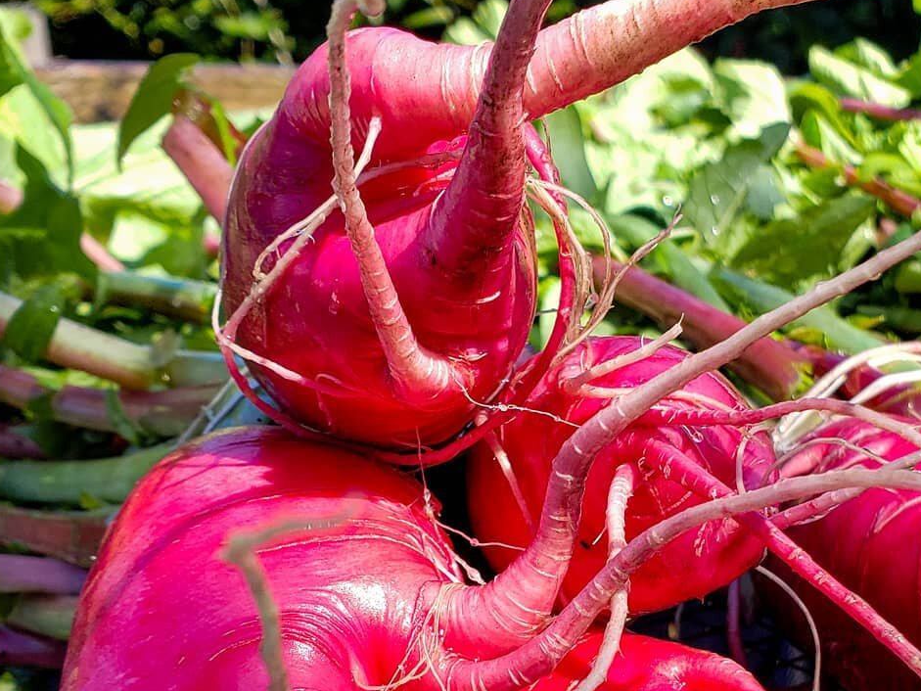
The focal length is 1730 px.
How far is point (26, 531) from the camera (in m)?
0.364
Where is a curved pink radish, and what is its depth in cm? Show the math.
Pixel: (417, 247)
Edge pixels: (349, 35), (399, 448)
Size in the image = √((399 − 349)² + (448 − 35)²) = 416 px
True size ≈ 6.5 cm
Distance from the camera = focal length × true size ÷ size in the image = 1730 × 6.5 ÷ 416 = 27.0 cm
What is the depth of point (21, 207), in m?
0.414
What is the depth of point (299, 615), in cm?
26.3
